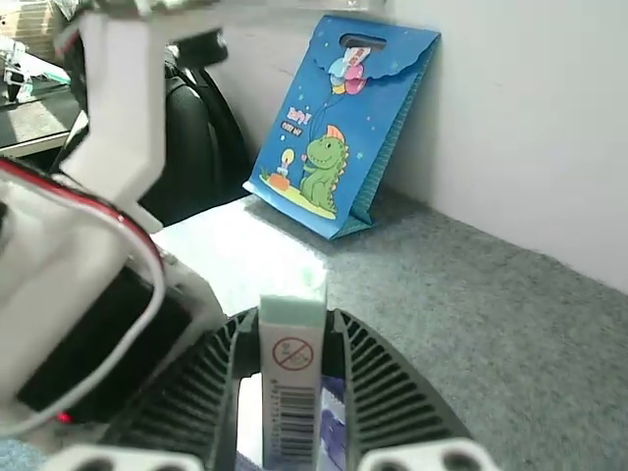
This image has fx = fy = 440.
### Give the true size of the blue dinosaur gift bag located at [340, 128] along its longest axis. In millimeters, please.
Around 248 millimeters.

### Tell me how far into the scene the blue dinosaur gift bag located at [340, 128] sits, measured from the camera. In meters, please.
Around 0.512 meters.

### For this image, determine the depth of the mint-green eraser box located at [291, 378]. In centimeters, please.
Around 12.6 centimeters.

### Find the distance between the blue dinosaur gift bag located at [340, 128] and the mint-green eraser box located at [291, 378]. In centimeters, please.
Around 42.2 centimeters.

